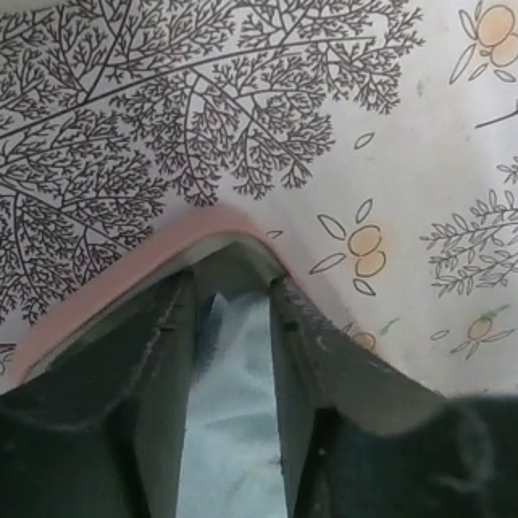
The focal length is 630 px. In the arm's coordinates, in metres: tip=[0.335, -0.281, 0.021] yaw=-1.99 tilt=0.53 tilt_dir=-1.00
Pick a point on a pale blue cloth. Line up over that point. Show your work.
Pale blue cloth: pixel (229, 497)
Going straight down, the gripper lands at: (224, 278)
Offset right in the image ≈ 0.000 m
Offset up in the image ≈ -0.066 m
Image right, in the arm's axes = (cos(yaw), sin(yaw)) = (cos(-1.99), sin(-1.99)) = (-0.407, -0.913)
Image up, in the arm's axes = (-sin(yaw), cos(yaw)) = (0.913, -0.407)
Move = offset right × image right + offset up × image up = 0.000 × (-0.407, -0.913) + (-0.066) × (0.913, -0.407) = (-0.060, 0.027) m
Target = tip + move = (0.335, -0.281) + (-0.060, 0.027) = (0.275, -0.254) m
Length of the move = √((-0.060)² + 0.027²) = 0.066 m
Lined up before moving (within 0.02 m)? 0.066 ≥ 0.02, so no
